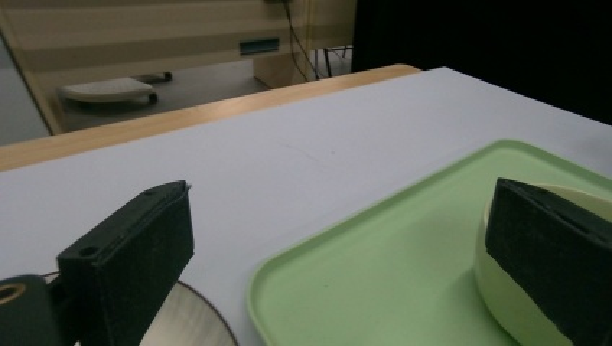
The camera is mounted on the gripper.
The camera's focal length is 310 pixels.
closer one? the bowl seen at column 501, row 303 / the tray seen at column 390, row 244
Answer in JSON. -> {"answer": "bowl"}
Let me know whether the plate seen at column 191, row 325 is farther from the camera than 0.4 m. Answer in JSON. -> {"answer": false}
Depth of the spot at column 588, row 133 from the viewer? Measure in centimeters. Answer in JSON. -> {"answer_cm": 43.4}
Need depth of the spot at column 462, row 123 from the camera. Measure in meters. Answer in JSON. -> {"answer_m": 0.434}
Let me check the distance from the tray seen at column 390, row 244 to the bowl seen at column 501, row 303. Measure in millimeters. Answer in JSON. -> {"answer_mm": 83}
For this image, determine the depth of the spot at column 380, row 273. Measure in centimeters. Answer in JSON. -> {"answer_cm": 22.3}
